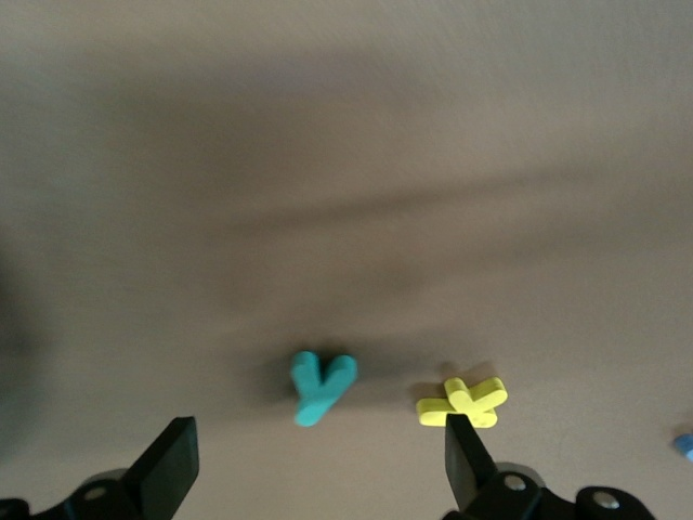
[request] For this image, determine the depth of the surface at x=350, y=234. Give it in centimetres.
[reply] 14.0 cm, roughly.
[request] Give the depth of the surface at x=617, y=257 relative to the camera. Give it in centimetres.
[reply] I'd estimate 15.0 cm.
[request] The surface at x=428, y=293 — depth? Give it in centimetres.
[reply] Roughly 15.3 cm.
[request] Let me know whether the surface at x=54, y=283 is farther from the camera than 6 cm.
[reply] Yes.
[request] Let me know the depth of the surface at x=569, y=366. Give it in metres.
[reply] Somewhere near 0.174 m.
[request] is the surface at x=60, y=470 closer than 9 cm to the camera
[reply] No.
